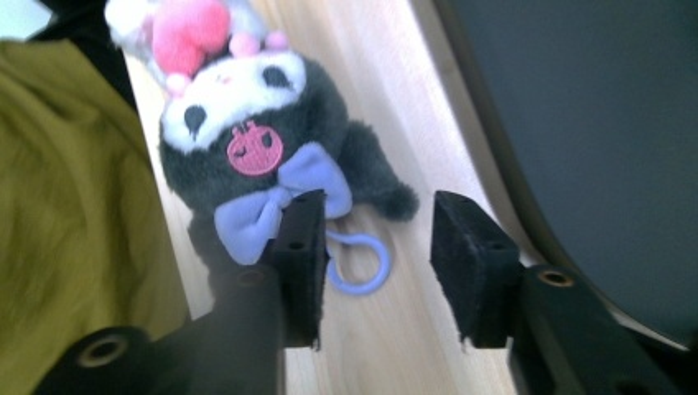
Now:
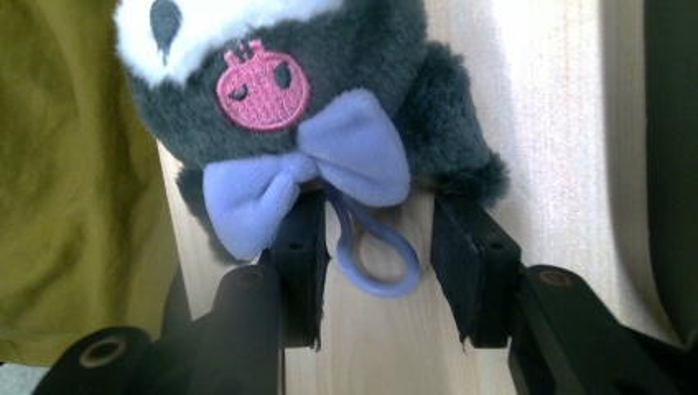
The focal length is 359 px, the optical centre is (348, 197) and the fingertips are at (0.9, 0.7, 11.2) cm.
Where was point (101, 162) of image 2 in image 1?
[106, 257]
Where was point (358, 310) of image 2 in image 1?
[343, 314]
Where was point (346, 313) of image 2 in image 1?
[331, 314]
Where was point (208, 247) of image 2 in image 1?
[207, 280]
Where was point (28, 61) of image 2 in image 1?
[41, 189]
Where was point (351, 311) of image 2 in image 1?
[335, 313]
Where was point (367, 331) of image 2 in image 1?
[354, 332]
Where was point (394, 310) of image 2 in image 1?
[371, 310]
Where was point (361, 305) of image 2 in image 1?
[344, 310]
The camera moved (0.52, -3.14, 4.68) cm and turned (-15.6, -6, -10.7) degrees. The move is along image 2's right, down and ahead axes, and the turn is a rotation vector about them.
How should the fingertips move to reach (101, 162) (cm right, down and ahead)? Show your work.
In image 1: (106, 257)
Lens distortion: small
Without the rotation = (106, 257) rotated by (15.6, 6, 10.7) degrees = (158, 118)
Disparity in x = 158 − 101 = 57 px
Pixels from centre = 158 − 348 = -190 px
Depth = (focal length × move right − pixels from centre × move ahead) ÷ disparity = (359 × 0.52 − (-190) × 4.68) ÷ 57 = (186.68 − (-889.2)) ÷ 57 = 1075.88 ÷ 57 = 18.9 cm
Right of the camera ≈ -13.2 cm
Down from the camera ≈ -1.9 cm
Offset = (right, down, depth) − fingertips = (-13.2, -1.9, 18.9) − (0.9, 0.7, 11.2) = (-14.1, -2.6, 7.7) cm
Between the fingers? no
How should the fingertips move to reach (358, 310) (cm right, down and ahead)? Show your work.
In image 1: (343, 314)
Lens distortion: small
Without the rotation = (343, 314) rotated by (15.6, 6, 10.7) degrees = (368, 214)
Disparity in y = 214 − 310 = -96 px
Pixels from centre = 214 − 197 = 17 px
Depth = (focal length × move down − pixels from centre × move ahead) ÷ disparity = (359 × (-3.14) − 17 × 4.68) ÷ (-96) = (-1127.26 − 79.56) ÷ (-96) = -1206.82 ÷ (-96) = 12.6 cm
Right of the camera = (x − centre x) × depth ÷ focal length = (358 − 348) × 12.6 ÷ 359 = 0.4 cm
Down from the camera = (y − centre y) × depth ÷ focal length = (310 − 197) × 12.6 ÷ 359 = 4.0 cm
Offset = (right, down, depth) − fingertips = (0.4, 4.0, 12.6) − (0.9, 0.7, 11.2) = (-0.5, 3.3, 1.4) cm
Between the fingers? no
